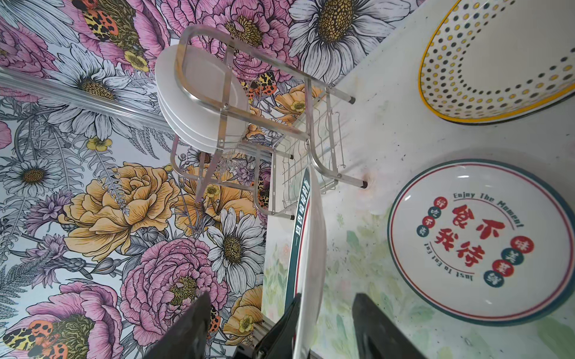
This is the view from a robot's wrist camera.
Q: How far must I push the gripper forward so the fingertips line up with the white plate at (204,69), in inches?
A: 14.4 in.
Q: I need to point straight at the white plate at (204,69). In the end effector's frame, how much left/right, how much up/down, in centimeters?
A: Left by 13.8 cm; up by 10.7 cm.
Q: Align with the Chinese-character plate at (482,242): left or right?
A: Right.
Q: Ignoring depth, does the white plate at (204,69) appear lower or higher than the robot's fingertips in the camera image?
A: Higher.
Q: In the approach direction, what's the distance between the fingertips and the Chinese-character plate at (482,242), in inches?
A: 5.7 in.
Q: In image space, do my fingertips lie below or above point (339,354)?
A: Above.
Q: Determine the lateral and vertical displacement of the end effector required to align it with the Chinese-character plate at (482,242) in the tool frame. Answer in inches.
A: Right by 10.6 in; down by 3.5 in.
